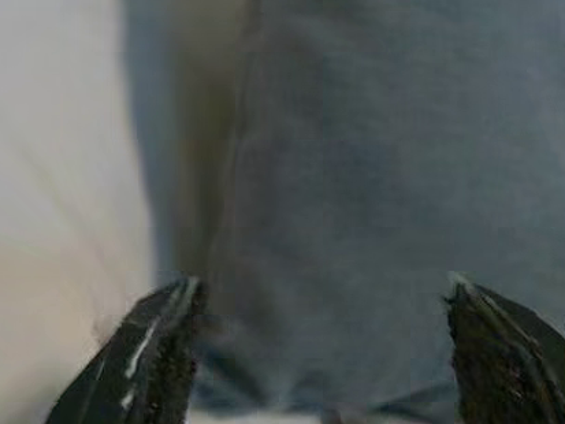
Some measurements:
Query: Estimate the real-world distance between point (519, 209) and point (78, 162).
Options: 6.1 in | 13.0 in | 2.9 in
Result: 6.1 in
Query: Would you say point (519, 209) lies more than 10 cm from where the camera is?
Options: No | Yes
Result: Yes
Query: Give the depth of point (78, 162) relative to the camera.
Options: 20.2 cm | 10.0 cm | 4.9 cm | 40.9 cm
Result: 20.2 cm
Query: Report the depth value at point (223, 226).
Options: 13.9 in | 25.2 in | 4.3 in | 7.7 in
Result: 7.7 in
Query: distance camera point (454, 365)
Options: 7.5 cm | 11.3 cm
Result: 11.3 cm
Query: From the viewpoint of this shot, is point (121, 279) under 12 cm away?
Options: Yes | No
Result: No
